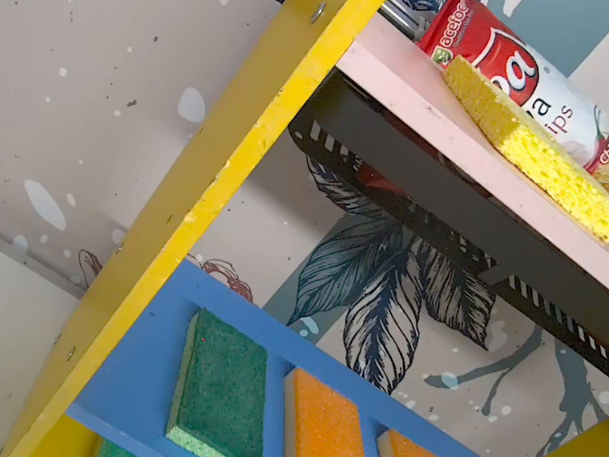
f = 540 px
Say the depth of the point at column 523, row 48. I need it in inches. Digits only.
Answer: 17.8
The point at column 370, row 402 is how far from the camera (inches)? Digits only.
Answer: 22.6
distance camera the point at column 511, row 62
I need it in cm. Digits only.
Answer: 44.4
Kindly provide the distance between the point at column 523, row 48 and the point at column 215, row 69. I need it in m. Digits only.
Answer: 0.265
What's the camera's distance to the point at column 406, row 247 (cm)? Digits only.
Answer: 64.2
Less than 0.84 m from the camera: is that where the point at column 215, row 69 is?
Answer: yes
